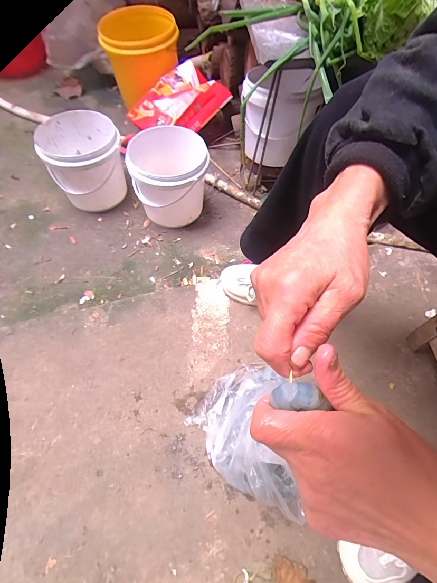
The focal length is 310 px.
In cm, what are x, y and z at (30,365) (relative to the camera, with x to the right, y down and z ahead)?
(-39.7, 15.7, 64.5)

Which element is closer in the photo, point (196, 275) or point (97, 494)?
point (97, 494)

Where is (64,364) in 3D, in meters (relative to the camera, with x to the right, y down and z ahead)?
(-0.329, 0.156, 0.652)

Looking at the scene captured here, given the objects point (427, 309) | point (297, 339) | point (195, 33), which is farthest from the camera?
point (195, 33)

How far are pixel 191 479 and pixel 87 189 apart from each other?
728 millimetres

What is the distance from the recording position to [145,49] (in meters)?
0.872

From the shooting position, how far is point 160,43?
87.7 cm

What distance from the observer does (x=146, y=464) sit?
1.875ft

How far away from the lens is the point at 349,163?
0.243 metres

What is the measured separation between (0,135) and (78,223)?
0.490 metres

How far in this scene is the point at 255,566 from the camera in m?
0.504

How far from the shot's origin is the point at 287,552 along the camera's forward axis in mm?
514

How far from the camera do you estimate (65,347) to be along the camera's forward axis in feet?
2.193

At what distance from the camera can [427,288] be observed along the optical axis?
773 millimetres

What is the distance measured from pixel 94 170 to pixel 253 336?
1.882ft

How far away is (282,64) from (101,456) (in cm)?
78.4

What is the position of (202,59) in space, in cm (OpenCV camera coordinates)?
(-5.5, -79.4, 104.8)

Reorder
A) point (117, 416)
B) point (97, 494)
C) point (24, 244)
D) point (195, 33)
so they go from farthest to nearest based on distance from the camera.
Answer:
point (195, 33) → point (24, 244) → point (117, 416) → point (97, 494)

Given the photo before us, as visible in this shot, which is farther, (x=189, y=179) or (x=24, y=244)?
(x=24, y=244)

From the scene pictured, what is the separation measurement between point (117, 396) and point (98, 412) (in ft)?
0.149

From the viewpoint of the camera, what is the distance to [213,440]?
0.572m

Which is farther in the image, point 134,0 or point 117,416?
point 134,0

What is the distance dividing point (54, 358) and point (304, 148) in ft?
2.055
